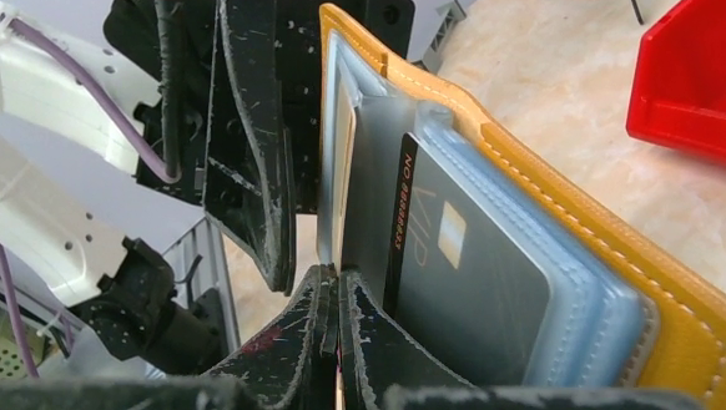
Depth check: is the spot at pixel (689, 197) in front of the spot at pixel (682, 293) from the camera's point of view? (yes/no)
no
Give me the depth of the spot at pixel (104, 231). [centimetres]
47.2
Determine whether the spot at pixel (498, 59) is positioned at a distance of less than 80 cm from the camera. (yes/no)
yes
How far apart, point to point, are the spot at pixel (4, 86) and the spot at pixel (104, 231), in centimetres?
17.4
